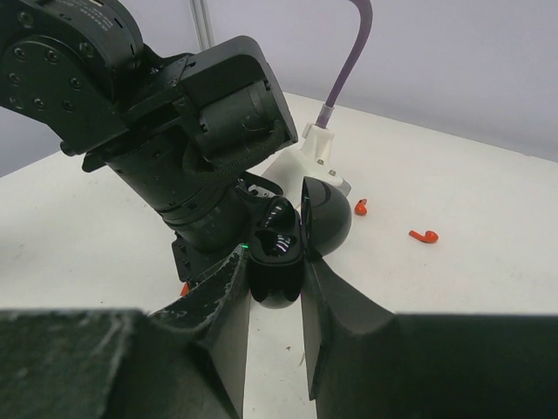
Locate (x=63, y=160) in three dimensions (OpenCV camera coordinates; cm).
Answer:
(-40.1, -9.5, 62.0)

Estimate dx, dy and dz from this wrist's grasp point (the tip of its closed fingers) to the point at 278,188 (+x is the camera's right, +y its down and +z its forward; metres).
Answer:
(0.000, -0.037, 0.138)

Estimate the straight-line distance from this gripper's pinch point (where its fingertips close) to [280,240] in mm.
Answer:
27

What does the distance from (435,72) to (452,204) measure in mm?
255

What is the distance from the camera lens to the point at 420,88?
59.5cm

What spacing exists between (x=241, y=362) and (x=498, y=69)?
1.923ft

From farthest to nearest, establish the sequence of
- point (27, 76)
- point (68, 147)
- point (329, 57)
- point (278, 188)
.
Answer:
point (329, 57), point (278, 188), point (68, 147), point (27, 76)

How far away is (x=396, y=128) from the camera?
610 millimetres

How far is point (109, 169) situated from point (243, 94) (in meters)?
0.478

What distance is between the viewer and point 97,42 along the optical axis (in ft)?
0.524

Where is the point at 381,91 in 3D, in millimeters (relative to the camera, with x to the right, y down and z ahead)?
(193, -230, 645)

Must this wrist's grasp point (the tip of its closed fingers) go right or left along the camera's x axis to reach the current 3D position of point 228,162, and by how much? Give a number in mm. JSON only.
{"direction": "left", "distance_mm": 30}

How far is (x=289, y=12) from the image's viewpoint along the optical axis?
68.3cm

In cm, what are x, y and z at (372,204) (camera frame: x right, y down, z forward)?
(12.5, -1.0, 46.0)

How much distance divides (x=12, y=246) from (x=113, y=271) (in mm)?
170

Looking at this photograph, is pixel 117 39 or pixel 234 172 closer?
pixel 117 39

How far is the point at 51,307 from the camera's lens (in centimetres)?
37.2

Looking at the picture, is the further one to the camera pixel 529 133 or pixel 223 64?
pixel 529 133

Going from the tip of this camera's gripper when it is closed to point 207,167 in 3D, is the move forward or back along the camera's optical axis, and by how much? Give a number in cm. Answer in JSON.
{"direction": "forward", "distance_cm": 7.0}

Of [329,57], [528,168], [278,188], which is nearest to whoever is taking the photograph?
[278,188]

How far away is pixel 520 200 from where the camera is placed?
443mm

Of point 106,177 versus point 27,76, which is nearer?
point 27,76

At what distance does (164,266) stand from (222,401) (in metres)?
0.352

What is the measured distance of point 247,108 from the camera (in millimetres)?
190

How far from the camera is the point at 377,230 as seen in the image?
42.2 cm

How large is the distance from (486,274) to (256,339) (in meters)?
0.253

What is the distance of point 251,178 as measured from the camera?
0.303 metres
